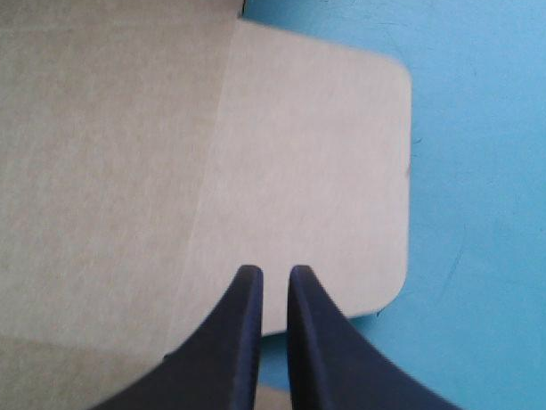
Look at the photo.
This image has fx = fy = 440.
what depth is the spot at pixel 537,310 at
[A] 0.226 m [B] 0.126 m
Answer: A
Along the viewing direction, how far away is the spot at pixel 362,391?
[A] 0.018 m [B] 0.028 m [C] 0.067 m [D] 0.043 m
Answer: C
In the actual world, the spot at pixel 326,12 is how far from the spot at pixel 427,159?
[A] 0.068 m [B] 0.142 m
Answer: B
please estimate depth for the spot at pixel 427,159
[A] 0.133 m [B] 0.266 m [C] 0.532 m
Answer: B
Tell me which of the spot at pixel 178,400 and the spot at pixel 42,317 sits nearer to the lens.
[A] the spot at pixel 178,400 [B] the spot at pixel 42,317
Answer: A
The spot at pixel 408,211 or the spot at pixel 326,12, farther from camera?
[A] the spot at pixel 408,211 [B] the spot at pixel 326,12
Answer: B
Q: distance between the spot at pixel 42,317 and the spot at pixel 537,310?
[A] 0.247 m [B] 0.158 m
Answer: A
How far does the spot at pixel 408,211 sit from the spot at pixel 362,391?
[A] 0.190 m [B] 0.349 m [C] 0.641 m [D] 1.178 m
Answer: A
